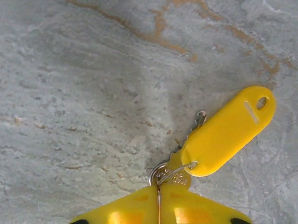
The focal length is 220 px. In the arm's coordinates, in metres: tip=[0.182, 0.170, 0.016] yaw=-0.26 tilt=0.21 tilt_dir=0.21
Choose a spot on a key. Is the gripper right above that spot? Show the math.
Key: pixel (170, 175)
Spot straight below the gripper: (156, 185)
Gap right in the image ≈ 0.005 m
Gap up in the image ≈ 0.007 m
Image right, in the arm's axes = (cos(yaw), sin(yaw)) = (cos(-0.26), sin(-0.26)) = (0.966, -0.257)
Image up, in the arm's axes = (-sin(yaw), cos(yaw)) = (0.257, 0.966)
Move = gap right × image right + gap up × image up = 0.005 × (0.966, -0.257) + 0.007 × (0.257, 0.966) = (0.007, 0.005) m
New position = tip + move = (0.182, 0.170) + (0.007, 0.005) = (0.189, 0.175) m
Distance to move = √(0.007² + 0.005²) = 0.009 m
Lined up (within 0.02 m)? 0.009 < 0.02, so yes
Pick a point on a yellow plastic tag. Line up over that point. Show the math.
Yellow plastic tag: pixel (229, 129)
Spot straight below the gripper: (156, 185)
Gap right in the image ≈ 0.030 m
Gap up in the image ≈ 0.027 m
Image right, in the arm's axes = (cos(yaw), sin(yaw)) = (cos(-0.26), sin(-0.26)) = (0.966, -0.257)
Image up, in the arm's axes = (-sin(yaw), cos(yaw)) = (0.257, 0.966)
Move = gap right × image right + gap up × image up = 0.030 × (0.966, -0.257) + 0.027 × (0.257, 0.966) = (0.036, 0.018) m
New position = tip + move = (0.182, 0.170) + (0.036, 0.018) = (0.218, 0.188) m
Distance to move = √(0.036² + 0.018²) = 0.040 m
Lined up before moving (within 0.02 m)? 0.040 ≥ 0.02, so no
